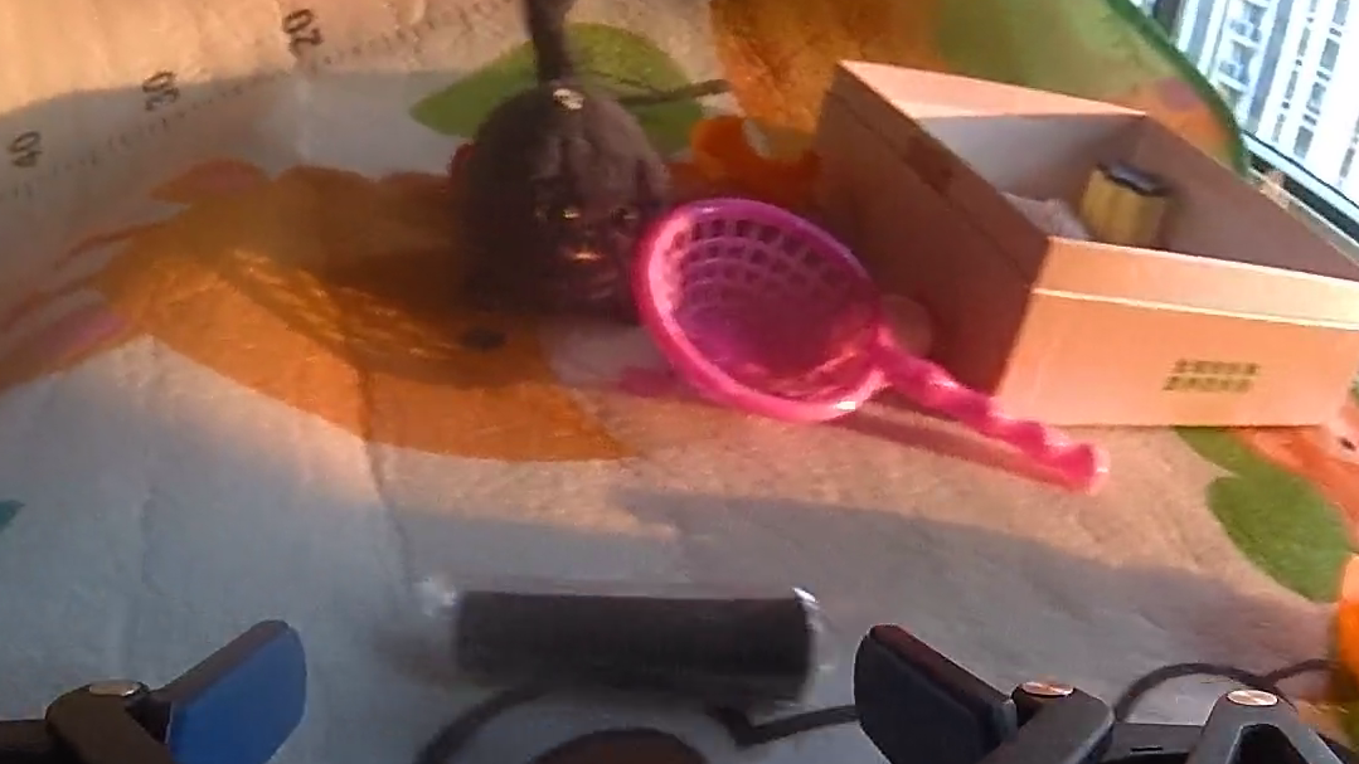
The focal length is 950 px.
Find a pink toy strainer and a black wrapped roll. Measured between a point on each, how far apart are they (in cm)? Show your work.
Pink toy strainer: pixel (775, 317), depth ≈ 30.1 cm
Black wrapped roll: pixel (629, 633), depth ≈ 19.6 cm
Offset in the image plane ≈ 9.4 cm
Depth offset = 30.1 - 19.6 = 10.5 cm
Distance = sqrt(offset in the image plane^2 + depth offset^2) = sqrt(9.4^2 + 10.5^2) = 14.1 cm
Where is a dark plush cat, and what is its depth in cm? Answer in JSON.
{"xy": [562, 194], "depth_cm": 28.6}
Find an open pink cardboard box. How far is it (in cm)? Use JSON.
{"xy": [1154, 317], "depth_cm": 27.1}
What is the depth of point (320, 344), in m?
0.291
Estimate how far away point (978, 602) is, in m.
0.228
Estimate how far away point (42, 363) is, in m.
0.262
